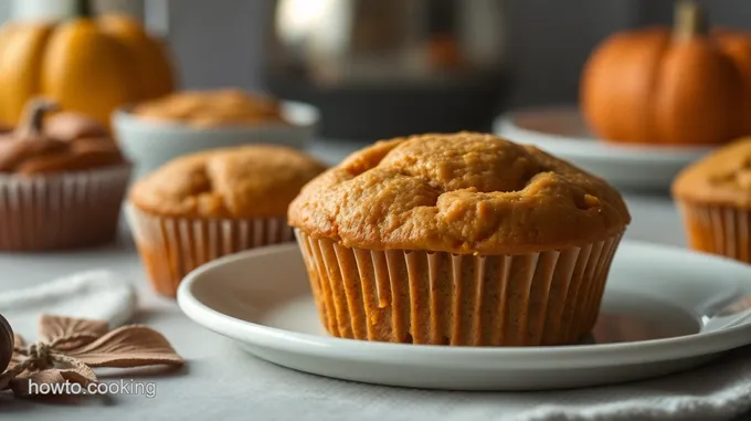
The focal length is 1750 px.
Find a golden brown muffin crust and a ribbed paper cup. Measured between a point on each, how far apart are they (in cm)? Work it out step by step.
Golden brown muffin crust: at (457, 199), depth ≈ 42.2 cm
Ribbed paper cup: at (457, 294), depth ≈ 42.8 cm
Difference in the image plane ≈ 2.3 cm
Depth difference = 42.8 − 42.2 = 0.6 cm
Total distance = √(difference in the image plane² + depth difference²) = √(2.3² + 0.6²) = 2.4 cm
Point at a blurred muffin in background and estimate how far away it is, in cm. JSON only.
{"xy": [213, 207], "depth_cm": 50.8}
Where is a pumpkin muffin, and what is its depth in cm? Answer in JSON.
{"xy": [457, 242], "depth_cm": 41.7}
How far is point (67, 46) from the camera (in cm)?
75.6
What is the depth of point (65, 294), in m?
0.50
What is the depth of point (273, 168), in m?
0.52
